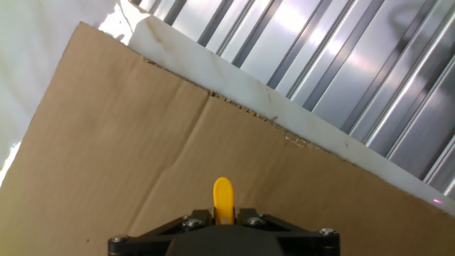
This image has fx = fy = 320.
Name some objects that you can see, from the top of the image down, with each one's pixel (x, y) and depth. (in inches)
corrugated metal shutter: [382, 72], 11.6 in
brown cardboard sheet: [116, 141], 12.4 in

